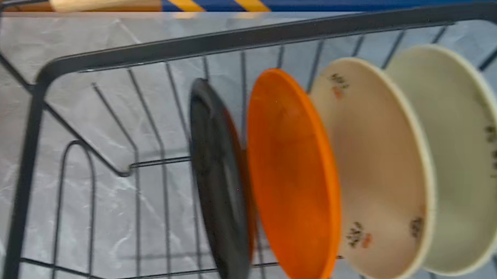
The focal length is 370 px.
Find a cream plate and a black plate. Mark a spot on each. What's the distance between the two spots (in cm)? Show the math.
Cream plate: pixel (445, 87), depth ≈ 23.2 cm
Black plate: pixel (237, 239), depth ≈ 22.4 cm
Offset across the image ≈ 15.9 cm
Depth offset = 23.2 − 22.4 = 0.8 cm
Straight-line distance = √(offset across the image² + depth offset²) = √(15.9² + 0.8²) = 15.9 cm
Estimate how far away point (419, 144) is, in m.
0.195
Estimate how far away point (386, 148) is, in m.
0.253
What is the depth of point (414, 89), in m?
0.258
